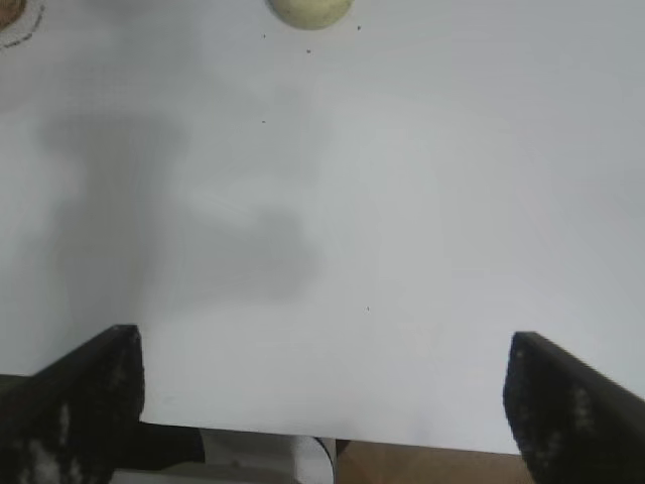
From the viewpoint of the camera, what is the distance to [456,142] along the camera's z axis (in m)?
0.30

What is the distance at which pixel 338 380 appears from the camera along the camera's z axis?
0.30 m

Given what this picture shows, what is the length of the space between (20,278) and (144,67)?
14.7cm

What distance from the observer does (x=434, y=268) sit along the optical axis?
29.9 cm

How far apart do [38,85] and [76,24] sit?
0.04m

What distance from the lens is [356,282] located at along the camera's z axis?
0.988 ft

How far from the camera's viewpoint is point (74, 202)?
1.022ft

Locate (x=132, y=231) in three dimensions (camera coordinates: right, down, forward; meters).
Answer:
(-0.115, 0.000, 0.309)

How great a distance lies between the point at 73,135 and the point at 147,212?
0.212ft

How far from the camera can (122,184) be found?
0.31 meters

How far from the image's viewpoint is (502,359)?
297 mm

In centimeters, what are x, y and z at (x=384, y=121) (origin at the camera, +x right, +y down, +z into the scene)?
(3.4, -6.4, 30.2)

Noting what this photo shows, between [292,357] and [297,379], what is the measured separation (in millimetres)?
13

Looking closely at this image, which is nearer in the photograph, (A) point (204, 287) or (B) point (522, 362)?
(B) point (522, 362)

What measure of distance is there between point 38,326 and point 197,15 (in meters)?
0.21

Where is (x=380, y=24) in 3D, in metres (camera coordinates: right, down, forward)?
(0.032, -0.120, 0.303)

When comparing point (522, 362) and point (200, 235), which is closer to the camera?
point (522, 362)

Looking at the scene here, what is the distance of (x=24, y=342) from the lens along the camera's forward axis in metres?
0.31

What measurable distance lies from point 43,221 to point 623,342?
0.34m

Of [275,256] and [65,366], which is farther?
[275,256]

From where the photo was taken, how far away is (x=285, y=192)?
0.30 metres
